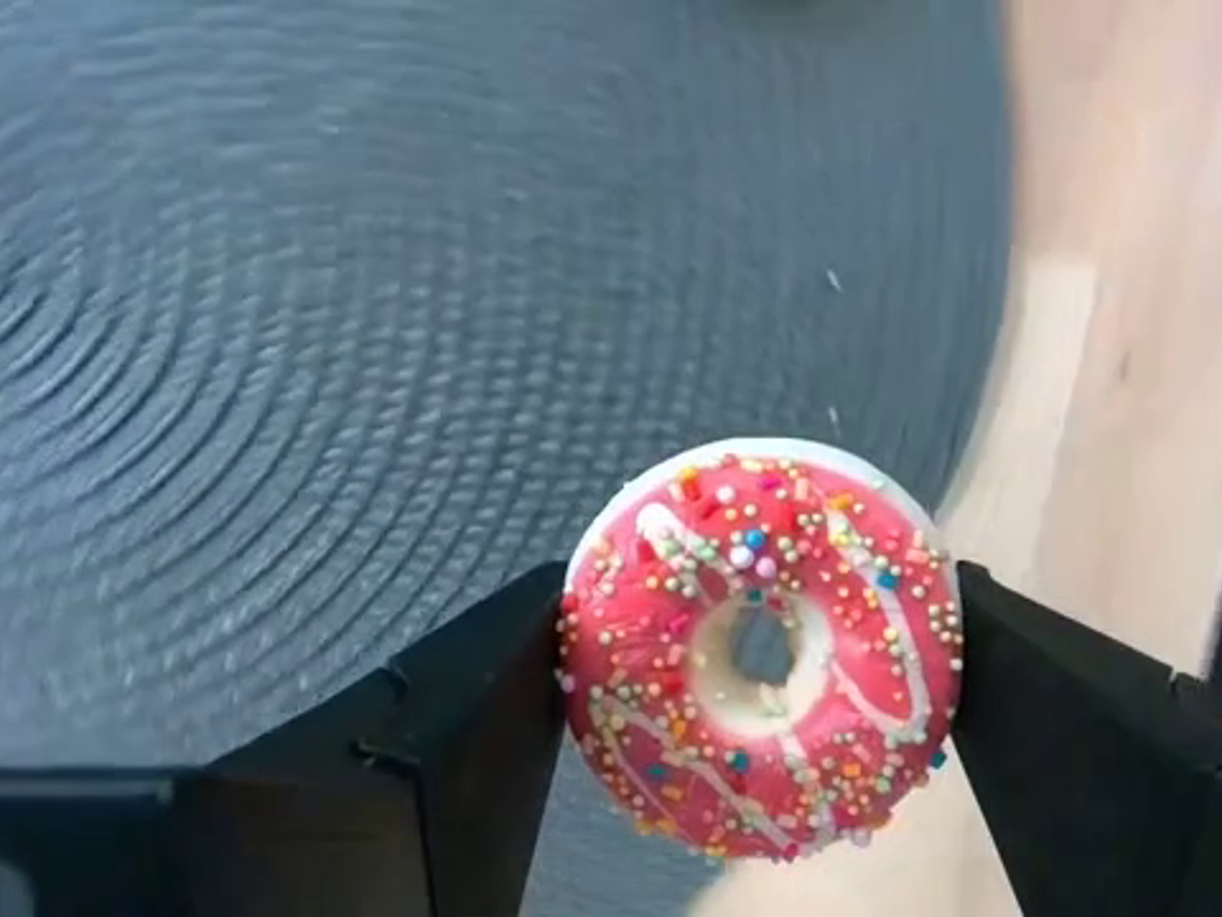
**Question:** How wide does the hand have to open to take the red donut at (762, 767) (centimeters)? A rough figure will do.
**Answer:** 4 cm

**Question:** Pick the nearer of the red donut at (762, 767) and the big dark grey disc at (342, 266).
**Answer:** the red donut

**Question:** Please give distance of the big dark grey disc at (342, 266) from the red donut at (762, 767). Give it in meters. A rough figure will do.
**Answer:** 0.11 m

